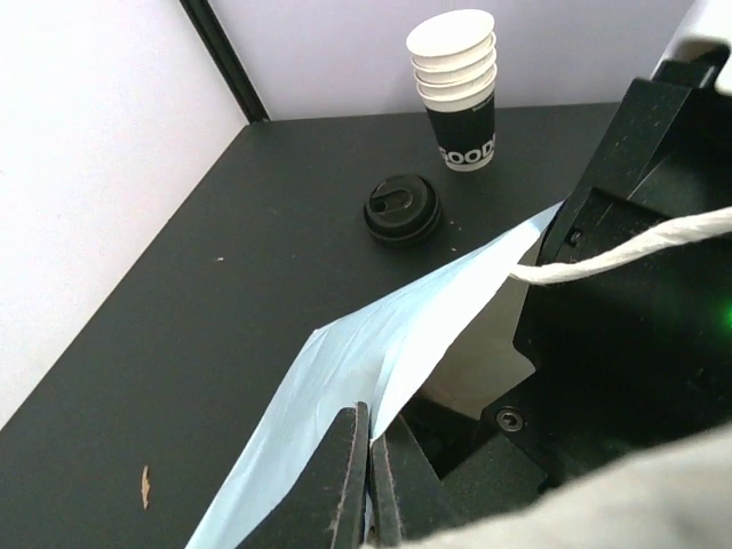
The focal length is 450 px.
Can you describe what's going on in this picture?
A dark gripper is pinching a piece of thin, pale blue material above a black tabletop. Behind it are a stack of paper cups and a round black lid, with plain whitish walls around the table. A thick white cord stretches in from the right, in front of some black equipment.
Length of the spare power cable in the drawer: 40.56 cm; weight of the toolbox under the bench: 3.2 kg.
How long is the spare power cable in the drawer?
The spare power cable in the drawer is 40.56 cm long.
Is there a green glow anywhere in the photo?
Yes, at the right edge.
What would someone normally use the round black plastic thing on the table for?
Covering a takeaway drink cup
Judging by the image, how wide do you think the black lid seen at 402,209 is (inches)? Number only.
3.3
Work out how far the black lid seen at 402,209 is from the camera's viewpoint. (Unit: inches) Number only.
19.2
